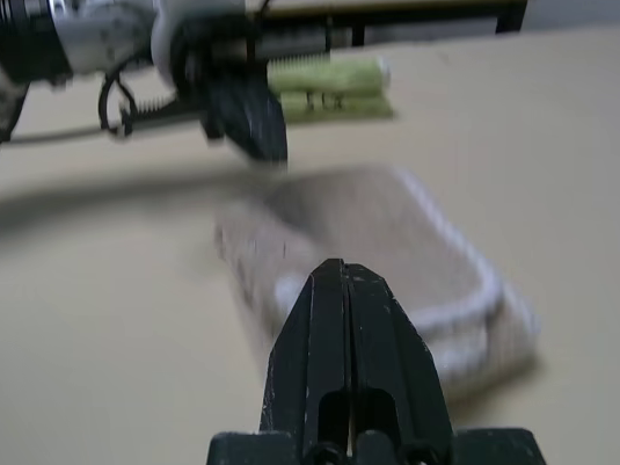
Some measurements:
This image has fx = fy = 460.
In the comparison between point [187, 58] and point [261, 363], the closer to the camera is point [261, 363].
Seen from the camera, point [221, 113] lies at a depth of 273mm.
Depth-wise, of point [119, 404] and point [479, 66], the nearer is point [119, 404].
Point [507, 347] sits 224mm from the camera.
From where the picture was taken, point [525, 140] is about 481mm away.
